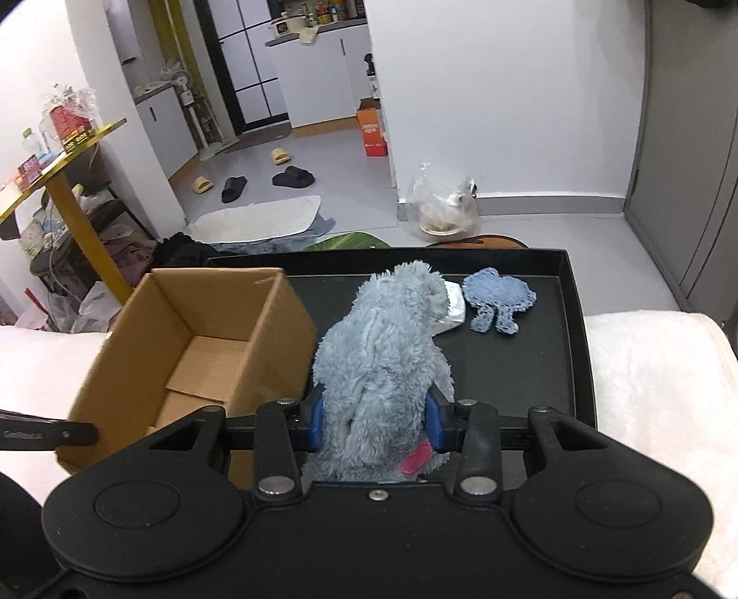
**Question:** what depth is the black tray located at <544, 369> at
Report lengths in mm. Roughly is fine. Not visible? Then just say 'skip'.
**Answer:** About 254 millimeters

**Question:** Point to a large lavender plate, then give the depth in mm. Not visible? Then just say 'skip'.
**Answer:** skip

